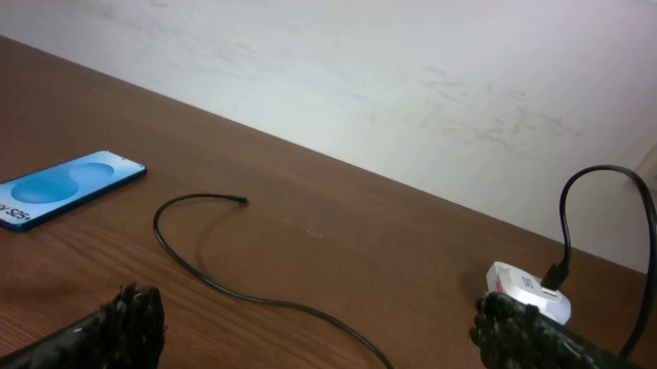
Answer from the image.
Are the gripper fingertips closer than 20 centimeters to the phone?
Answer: Nope
